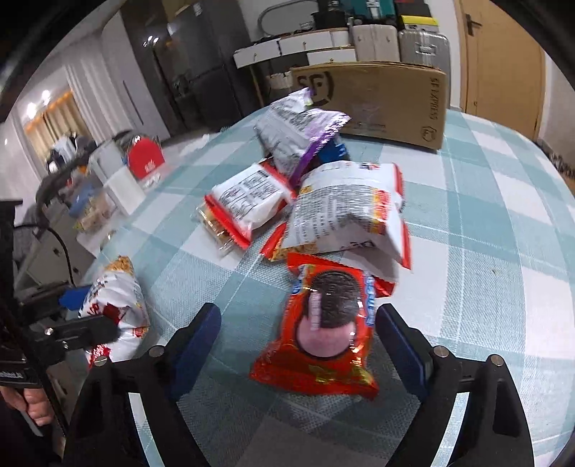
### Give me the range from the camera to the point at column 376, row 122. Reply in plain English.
The z-distance from the camera to the point at column 376, row 122 is 26.3 cm.

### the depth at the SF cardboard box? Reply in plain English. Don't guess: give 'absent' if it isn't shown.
The distance from the camera to the SF cardboard box is 22.9 cm.

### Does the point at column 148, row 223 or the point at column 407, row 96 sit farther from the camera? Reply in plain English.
Of the point at column 148, row 223 and the point at column 407, row 96, the one with the larger depth is the point at column 148, row 223.

